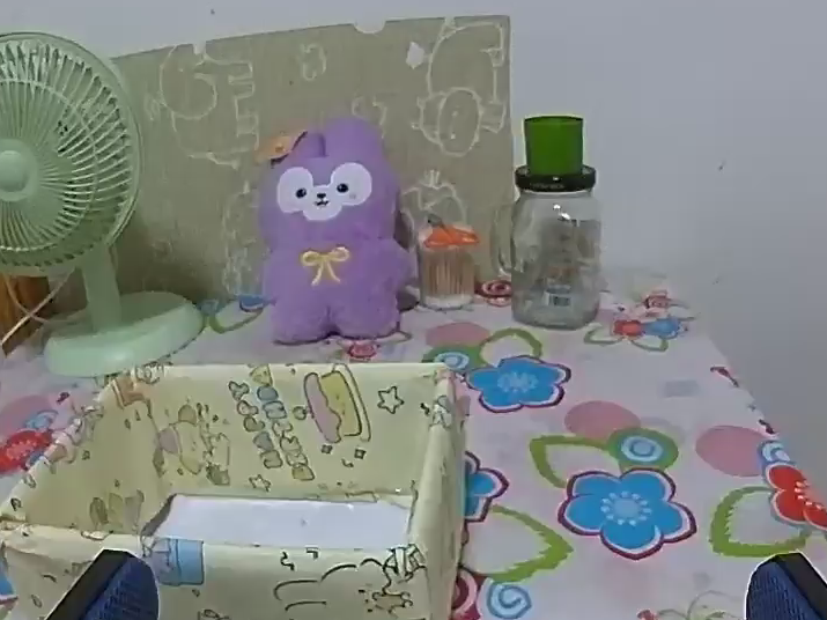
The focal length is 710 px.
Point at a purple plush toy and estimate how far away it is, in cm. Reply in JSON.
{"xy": [337, 270], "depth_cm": 61.9}
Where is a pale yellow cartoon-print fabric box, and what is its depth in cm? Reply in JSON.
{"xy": [375, 432], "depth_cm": 38.2}
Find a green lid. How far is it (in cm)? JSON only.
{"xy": [555, 139], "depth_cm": 57.1}
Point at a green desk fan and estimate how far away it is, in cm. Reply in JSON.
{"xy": [28, 145], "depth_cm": 47.2}
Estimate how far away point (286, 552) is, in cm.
24.3
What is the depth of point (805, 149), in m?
0.702
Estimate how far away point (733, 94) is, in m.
0.678
